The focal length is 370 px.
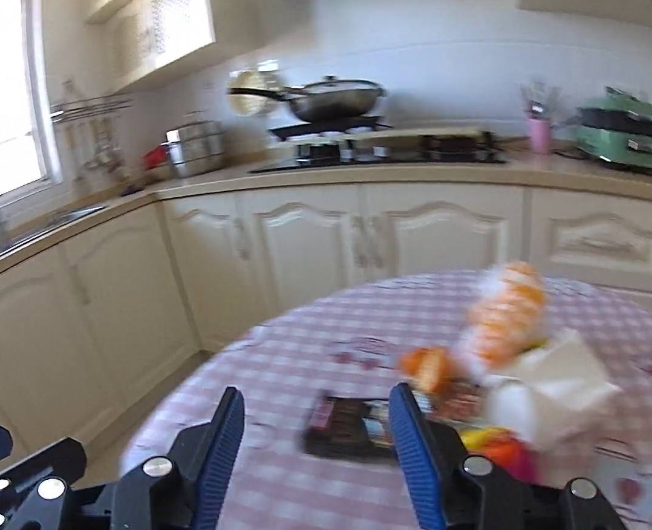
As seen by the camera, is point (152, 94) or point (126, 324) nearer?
point (126, 324)

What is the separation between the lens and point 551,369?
8.29 inches

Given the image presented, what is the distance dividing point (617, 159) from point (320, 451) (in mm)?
955

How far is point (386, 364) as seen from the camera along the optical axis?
1.033 ft

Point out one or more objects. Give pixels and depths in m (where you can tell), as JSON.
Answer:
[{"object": "dark flat wrapper", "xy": [349, 431], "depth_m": 0.236}, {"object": "stove", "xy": [392, 155]}, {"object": "green appliance", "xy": [625, 138]}, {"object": "orange-and-white bag", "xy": [507, 313], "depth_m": 0.257}]

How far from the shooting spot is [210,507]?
6.8cm

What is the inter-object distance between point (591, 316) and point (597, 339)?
4.3 centimetres

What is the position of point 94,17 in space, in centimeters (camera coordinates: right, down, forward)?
(-113.4, -129.0, 129.2)

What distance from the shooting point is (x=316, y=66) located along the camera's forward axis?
139.8 cm

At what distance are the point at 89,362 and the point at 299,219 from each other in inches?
33.36

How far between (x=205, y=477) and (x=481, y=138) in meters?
1.142

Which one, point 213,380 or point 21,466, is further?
point 213,380

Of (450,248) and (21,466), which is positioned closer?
(21,466)

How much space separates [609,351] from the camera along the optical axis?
26.8cm

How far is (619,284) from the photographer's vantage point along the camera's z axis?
0.680 m

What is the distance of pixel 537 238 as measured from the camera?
0.755 metres

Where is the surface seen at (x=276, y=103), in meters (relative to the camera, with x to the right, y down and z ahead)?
(-0.213, -0.725, 1.546)

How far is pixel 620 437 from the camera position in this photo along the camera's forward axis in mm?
182
